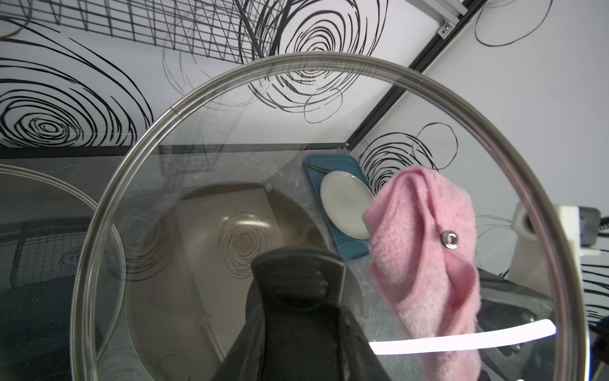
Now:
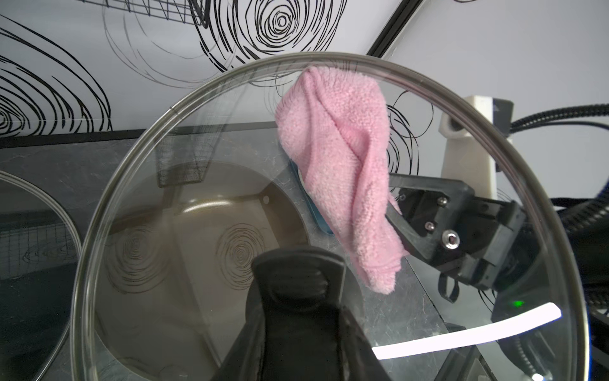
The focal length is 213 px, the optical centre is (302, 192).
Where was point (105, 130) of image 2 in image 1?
hidden
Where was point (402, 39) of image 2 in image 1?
[428, 75]
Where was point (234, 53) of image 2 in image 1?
[270, 82]
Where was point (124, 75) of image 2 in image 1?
[172, 97]
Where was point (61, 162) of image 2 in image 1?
[106, 173]
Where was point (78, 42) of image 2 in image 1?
[138, 68]
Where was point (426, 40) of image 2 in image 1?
[452, 78]
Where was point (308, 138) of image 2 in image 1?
moved
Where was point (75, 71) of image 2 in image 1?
[131, 93]
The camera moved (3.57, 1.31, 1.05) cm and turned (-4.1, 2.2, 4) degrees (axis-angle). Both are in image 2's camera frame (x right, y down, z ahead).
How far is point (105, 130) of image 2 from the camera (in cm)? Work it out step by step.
In image 1: hidden, so can't triangulate
Depth ≈ 43.2 cm
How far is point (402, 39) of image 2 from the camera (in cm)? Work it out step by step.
In image 1: (428, 75)
Lens distortion: small, but non-square pixels can throw off triangulation
Depth ≈ 56.0 cm
